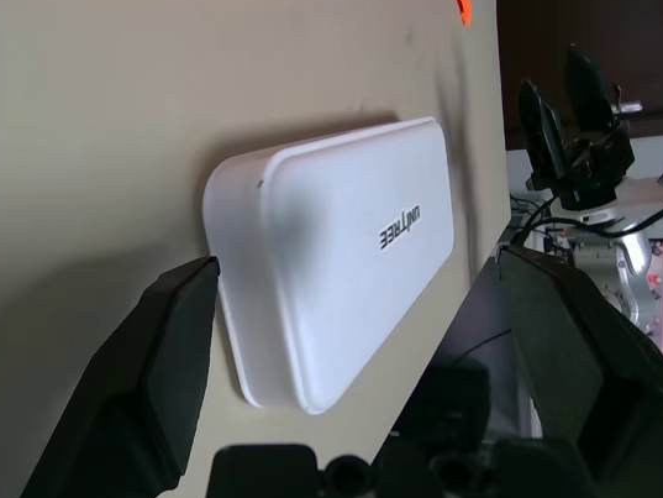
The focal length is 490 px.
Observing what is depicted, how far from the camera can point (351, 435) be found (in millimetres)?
240

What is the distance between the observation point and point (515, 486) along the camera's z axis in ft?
0.20

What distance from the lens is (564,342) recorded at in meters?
0.09

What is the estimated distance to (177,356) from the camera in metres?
0.09

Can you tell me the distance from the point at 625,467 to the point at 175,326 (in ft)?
0.26

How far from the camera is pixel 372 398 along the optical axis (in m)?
0.27

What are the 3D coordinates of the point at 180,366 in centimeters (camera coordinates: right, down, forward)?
(-2.9, 2.3, 9.4)

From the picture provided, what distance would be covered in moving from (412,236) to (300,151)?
0.10 meters

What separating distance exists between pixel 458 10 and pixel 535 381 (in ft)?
1.40

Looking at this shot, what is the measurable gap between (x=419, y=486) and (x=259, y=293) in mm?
91

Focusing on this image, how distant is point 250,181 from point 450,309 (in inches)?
12.51

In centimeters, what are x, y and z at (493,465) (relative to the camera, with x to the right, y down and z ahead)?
(2.1, 2.9, 6.4)

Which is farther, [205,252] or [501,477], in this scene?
[205,252]

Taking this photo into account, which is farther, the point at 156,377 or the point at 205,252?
the point at 205,252

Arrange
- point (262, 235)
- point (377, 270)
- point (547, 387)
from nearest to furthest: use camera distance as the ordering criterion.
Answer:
point (547, 387) → point (262, 235) → point (377, 270)

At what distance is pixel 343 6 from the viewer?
22.4 centimetres

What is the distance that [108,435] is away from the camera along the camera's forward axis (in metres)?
0.07

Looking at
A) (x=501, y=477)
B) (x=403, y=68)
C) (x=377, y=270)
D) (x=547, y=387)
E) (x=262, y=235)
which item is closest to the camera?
(x=501, y=477)

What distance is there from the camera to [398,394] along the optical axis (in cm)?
30.3

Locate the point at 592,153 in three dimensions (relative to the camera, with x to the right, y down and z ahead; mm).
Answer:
(204, -74, 384)

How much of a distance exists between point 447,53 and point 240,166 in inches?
12.70

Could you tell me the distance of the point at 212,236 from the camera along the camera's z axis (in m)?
0.14

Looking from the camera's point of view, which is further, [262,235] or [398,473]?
[262,235]
